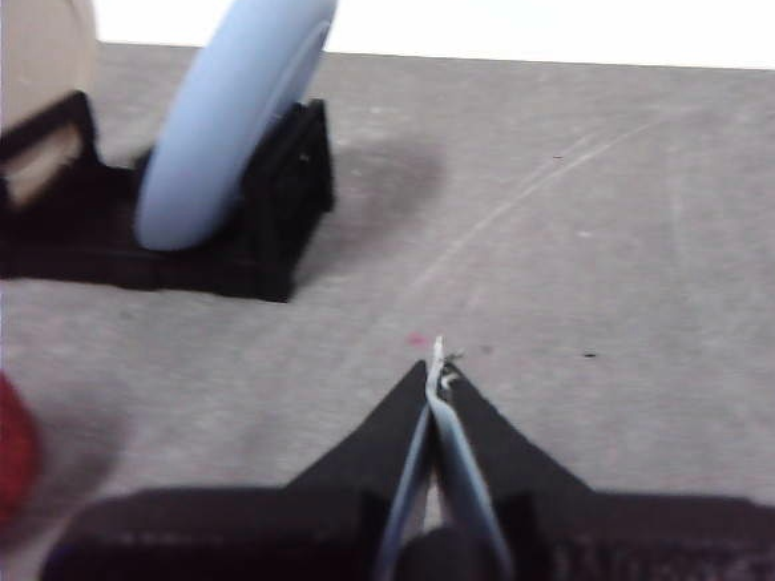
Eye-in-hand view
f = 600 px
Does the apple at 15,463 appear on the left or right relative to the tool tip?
left
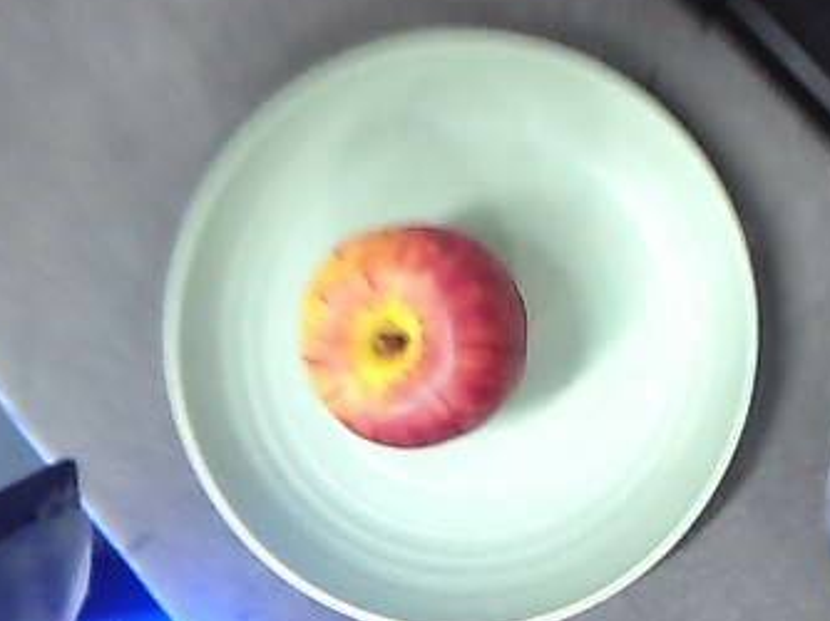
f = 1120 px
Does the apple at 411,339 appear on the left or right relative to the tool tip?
left
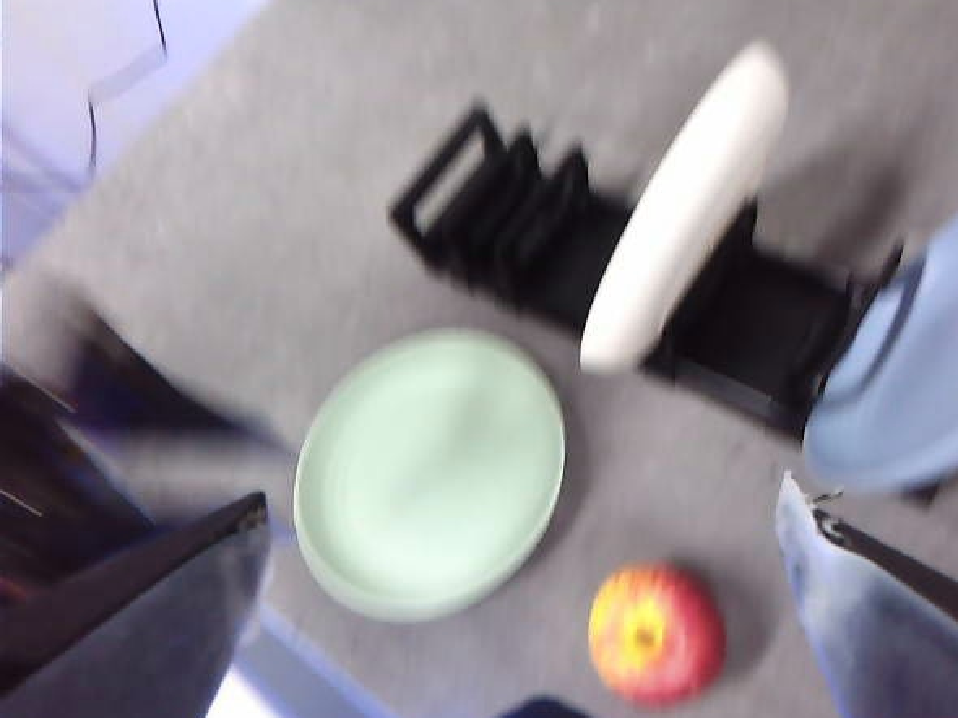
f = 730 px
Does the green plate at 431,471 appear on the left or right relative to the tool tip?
left
